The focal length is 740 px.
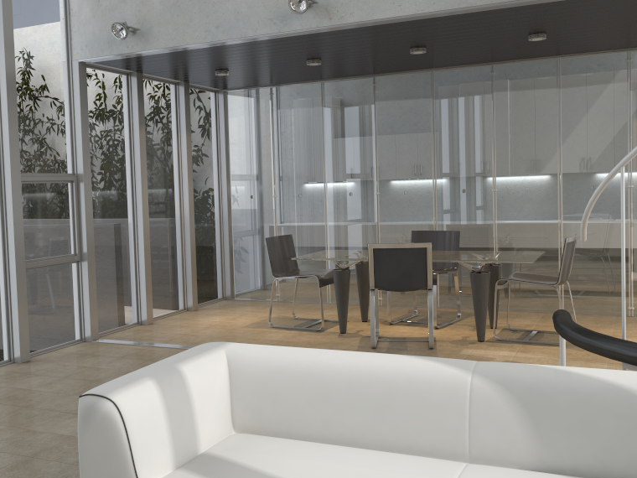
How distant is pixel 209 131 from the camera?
9.32 meters

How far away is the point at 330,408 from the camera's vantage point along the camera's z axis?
3057 mm

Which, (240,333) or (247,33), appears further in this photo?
(240,333)

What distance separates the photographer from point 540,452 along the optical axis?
2.74m

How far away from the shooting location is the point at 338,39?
6.46m

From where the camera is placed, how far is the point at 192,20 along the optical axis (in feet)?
20.9

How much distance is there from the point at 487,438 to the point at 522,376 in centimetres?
27

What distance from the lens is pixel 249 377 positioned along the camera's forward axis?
3220 mm

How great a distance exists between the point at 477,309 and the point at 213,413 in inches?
158

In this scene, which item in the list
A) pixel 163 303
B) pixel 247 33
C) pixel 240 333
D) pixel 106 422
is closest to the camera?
pixel 106 422

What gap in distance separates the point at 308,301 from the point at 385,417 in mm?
6248

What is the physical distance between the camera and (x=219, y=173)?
31.2 ft

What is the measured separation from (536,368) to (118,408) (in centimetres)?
156

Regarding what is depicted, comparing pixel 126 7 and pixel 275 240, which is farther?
pixel 275 240

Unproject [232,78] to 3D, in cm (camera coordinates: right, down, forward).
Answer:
(-98, -184, 843)

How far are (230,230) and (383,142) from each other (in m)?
2.34

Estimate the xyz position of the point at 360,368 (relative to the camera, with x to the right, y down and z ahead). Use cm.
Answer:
(17, 53, 306)

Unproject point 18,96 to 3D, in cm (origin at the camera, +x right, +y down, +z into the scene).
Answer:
(-262, -124, 636)

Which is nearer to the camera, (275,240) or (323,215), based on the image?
(275,240)

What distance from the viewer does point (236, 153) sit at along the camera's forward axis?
9441 millimetres

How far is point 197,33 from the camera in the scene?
251 inches

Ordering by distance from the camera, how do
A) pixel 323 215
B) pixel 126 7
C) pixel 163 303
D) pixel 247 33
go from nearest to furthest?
pixel 247 33, pixel 126 7, pixel 163 303, pixel 323 215

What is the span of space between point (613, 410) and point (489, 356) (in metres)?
3.52
